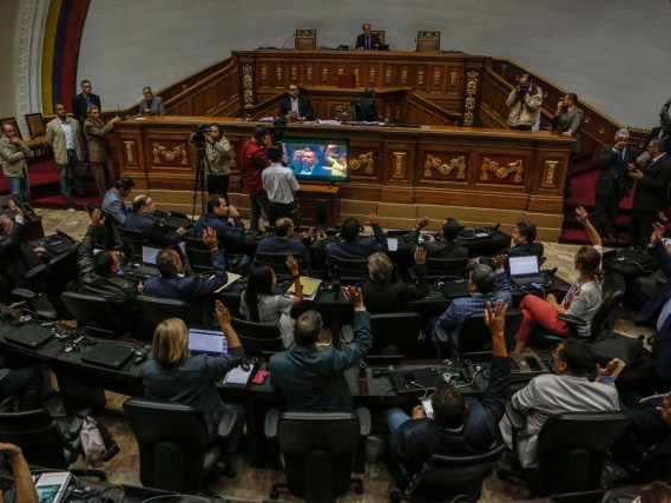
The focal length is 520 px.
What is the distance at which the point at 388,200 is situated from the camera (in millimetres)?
7225

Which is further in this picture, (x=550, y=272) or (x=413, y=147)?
(x=413, y=147)

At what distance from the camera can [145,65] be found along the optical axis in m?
10.9

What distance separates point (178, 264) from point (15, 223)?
1.77m

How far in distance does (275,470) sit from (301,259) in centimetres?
191

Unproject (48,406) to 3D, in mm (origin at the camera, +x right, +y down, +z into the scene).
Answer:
(-2124, 1154, 3852)

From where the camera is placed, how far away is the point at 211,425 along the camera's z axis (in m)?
2.81

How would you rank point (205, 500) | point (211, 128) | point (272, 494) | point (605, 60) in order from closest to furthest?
1. point (205, 500)
2. point (272, 494)
3. point (211, 128)
4. point (605, 60)

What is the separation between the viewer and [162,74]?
11.1 meters

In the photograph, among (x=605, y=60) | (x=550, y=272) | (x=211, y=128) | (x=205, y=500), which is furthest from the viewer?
(x=605, y=60)

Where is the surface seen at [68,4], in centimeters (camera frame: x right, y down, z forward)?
(-495, -460, 965)

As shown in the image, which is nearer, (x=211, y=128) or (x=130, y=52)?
(x=211, y=128)

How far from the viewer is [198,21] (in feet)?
36.3

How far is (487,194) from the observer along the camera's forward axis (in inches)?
275

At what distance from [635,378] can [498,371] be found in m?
1.51

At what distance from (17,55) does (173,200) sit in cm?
458

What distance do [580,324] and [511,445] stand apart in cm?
114

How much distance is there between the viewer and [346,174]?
6997 millimetres

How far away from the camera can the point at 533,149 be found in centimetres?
663

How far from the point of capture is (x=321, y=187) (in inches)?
273

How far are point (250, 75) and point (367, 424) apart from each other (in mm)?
9036

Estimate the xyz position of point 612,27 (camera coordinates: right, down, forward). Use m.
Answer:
(4.88, -3.94, 9.23)
